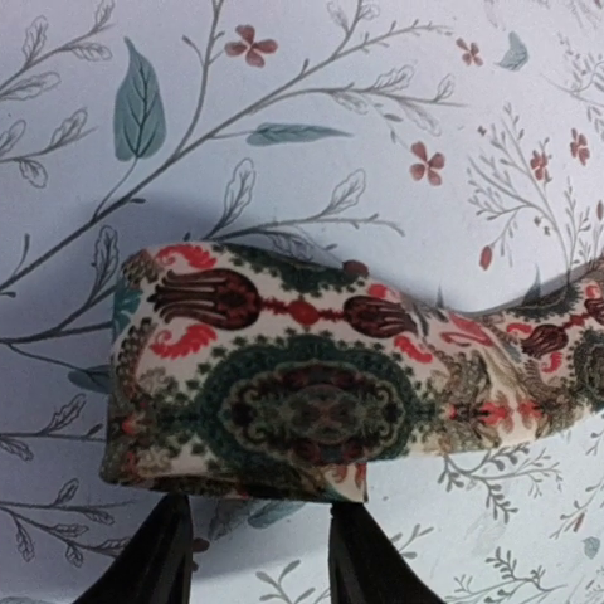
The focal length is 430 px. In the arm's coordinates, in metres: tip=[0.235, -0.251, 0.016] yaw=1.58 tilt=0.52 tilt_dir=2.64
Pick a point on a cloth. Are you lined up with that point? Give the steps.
Cloth: pixel (269, 371)
Where the gripper would land: (247, 492)
Offset right in the picture ≈ -0.002 m
Offset up in the picture ≈ 0.037 m
Picture right, in the arm's axes = (cos(yaw), sin(yaw)) = (cos(1.58), sin(1.58)) = (-0.009, 1.000)
Picture up, in the arm's axes = (-sin(yaw), cos(yaw)) = (-1.000, -0.009)
Move = offset right · picture right + offset up · picture up = -0.002 · (-0.009, 1.000) + 0.037 · (-1.000, -0.009) = (-0.037, -0.002) m
Target = tip + move = (0.235, -0.251) + (-0.037, -0.002) = (0.198, -0.253) m
Distance to move = √((-0.037)² + (-0.002)²) = 0.037 m
Lined up (within 0.02 m)? 0.037 ≥ 0.02, so no
